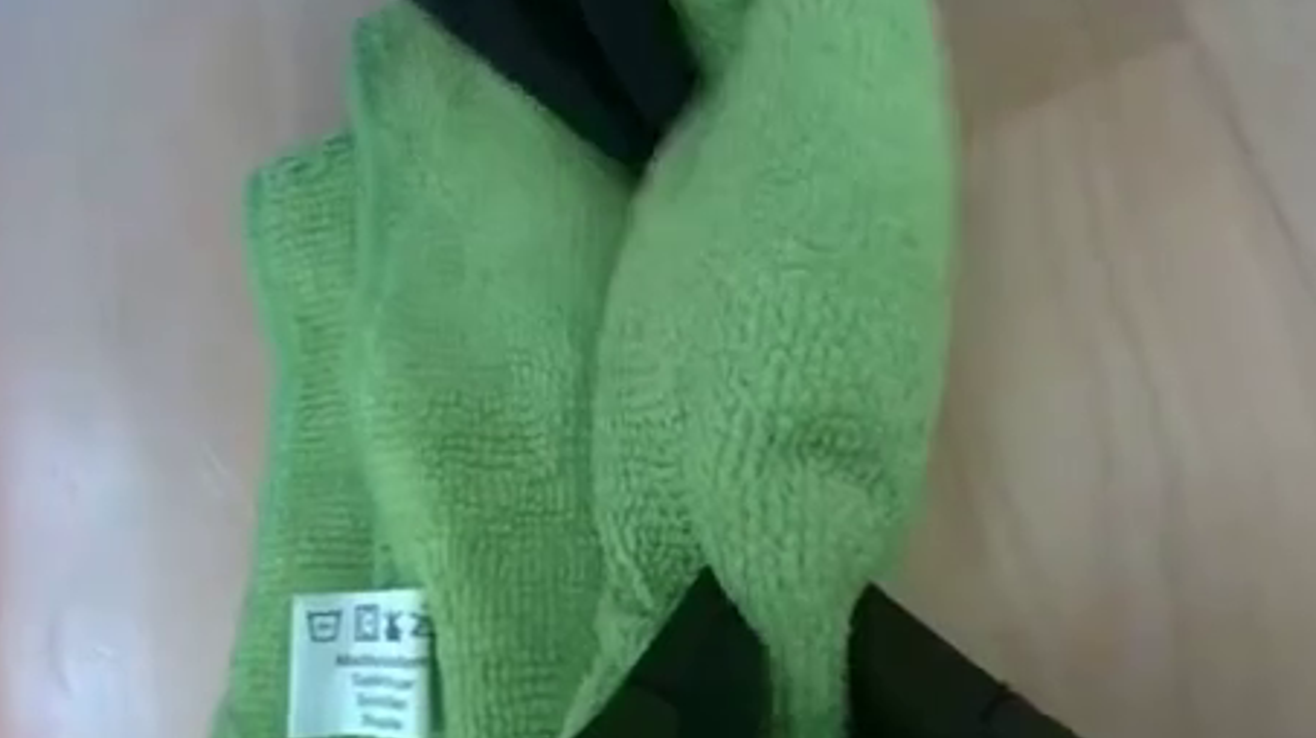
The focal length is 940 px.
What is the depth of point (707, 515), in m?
0.099
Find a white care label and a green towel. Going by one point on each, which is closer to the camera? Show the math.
White care label: pixel (361, 663), depth: about 13.3 cm
Green towel: pixel (794, 553), depth: about 9.4 cm
Compare the depths: 9.4 < 13.3
Answer: green towel
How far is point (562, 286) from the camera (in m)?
0.134
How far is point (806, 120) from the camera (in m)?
0.110
